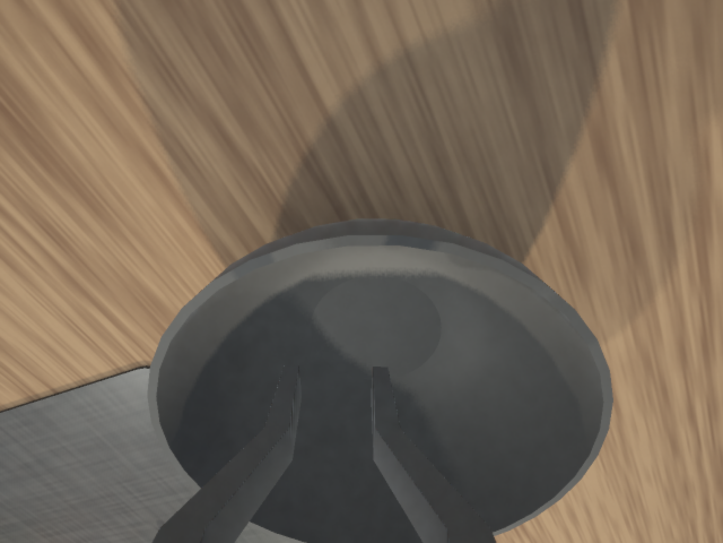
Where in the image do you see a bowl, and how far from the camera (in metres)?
(443, 355), 0.202 metres

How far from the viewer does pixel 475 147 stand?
156 millimetres

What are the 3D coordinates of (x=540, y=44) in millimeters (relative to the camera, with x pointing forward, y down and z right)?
(138, -78, 61)

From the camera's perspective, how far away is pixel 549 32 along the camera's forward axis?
136mm

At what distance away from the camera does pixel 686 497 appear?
10.24 inches

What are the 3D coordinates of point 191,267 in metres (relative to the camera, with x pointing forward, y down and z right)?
(0.187, -0.002, -0.079)

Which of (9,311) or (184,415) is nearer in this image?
(184,415)

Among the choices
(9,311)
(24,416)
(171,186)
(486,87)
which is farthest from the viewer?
(24,416)

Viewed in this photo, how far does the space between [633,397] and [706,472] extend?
8.9 centimetres

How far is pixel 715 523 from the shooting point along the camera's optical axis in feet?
0.90

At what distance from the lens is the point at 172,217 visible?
0.17 m

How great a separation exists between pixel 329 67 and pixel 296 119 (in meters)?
0.02

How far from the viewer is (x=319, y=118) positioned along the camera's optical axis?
0.501 ft

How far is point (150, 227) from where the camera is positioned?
178 mm

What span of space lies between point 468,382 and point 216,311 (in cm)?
12.4

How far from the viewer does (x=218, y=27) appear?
139 millimetres

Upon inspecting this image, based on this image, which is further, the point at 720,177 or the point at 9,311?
the point at 9,311

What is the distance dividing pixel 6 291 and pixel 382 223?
0.20 metres
